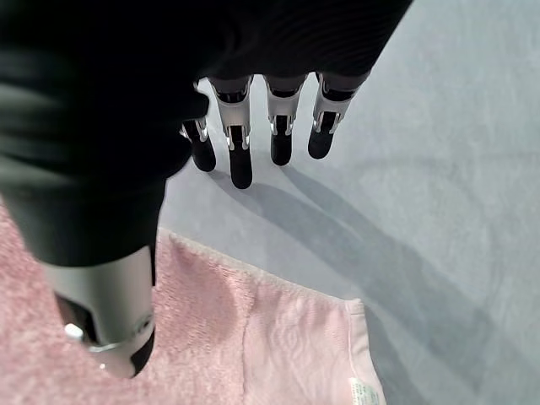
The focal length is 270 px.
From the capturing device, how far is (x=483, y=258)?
257 mm

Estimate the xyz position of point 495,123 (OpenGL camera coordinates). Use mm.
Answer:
(233, 89, -260)

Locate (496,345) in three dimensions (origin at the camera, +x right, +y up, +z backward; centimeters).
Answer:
(24.2, -13.3, -26.8)

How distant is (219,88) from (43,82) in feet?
0.310

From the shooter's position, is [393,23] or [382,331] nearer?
[393,23]

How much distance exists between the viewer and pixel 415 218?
0.245 m

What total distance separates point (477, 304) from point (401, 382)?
106mm

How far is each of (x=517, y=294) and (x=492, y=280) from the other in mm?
39

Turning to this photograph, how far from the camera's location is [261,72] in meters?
0.090

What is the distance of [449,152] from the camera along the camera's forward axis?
251 mm

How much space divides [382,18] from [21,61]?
3.22 inches

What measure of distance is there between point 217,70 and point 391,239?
0.223 metres

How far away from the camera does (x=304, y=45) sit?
77 mm

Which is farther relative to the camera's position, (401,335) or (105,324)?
(401,335)

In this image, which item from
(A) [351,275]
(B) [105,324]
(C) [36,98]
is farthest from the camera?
(A) [351,275]

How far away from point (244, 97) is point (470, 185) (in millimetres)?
242

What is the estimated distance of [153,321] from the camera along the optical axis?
87mm

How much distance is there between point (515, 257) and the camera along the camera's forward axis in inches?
10.43

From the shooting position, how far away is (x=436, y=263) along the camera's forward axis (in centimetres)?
24.9

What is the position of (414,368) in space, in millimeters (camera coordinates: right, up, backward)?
(146, -143, -248)

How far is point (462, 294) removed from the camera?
255mm

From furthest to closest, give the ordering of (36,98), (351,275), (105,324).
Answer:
(351,275) → (105,324) → (36,98)

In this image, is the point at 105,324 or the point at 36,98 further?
the point at 105,324
